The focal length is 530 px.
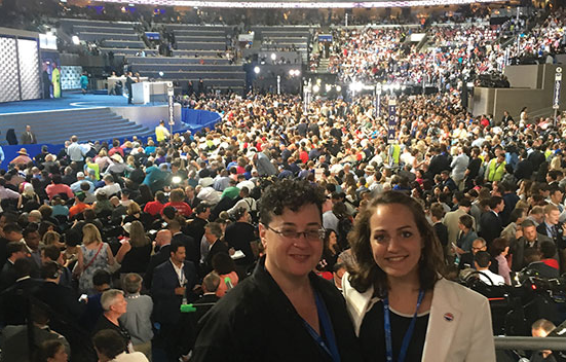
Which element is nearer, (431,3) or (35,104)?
(35,104)

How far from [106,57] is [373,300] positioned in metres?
37.1

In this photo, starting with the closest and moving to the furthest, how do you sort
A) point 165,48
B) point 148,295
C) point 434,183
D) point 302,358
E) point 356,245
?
point 302,358, point 356,245, point 148,295, point 434,183, point 165,48

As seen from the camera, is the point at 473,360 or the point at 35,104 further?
the point at 35,104

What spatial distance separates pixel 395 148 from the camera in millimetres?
12536

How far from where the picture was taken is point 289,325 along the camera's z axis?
5.65ft

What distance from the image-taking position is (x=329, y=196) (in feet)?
23.9

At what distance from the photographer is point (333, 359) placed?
1.76m

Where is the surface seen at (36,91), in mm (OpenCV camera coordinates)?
(-12040, -4409, 26073)

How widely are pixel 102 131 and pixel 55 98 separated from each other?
31.8 feet

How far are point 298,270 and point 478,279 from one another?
2608 mm

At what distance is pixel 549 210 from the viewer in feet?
20.5

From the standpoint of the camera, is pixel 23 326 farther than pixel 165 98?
No

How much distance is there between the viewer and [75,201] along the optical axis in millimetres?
8031

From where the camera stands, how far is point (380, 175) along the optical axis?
9.18 metres

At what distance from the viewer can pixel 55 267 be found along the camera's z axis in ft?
15.9

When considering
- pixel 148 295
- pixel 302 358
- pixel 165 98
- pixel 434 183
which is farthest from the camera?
pixel 165 98

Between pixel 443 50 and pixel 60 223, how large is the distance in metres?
32.9

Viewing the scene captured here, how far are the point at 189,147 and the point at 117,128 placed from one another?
29.3ft

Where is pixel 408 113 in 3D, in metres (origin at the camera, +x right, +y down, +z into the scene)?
(4.58, -2.46, 19.05)

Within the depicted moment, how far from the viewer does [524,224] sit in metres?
5.73

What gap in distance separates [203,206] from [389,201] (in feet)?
17.2

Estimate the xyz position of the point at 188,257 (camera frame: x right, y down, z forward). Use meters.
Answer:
(-1.06, 0.86, 6.03)
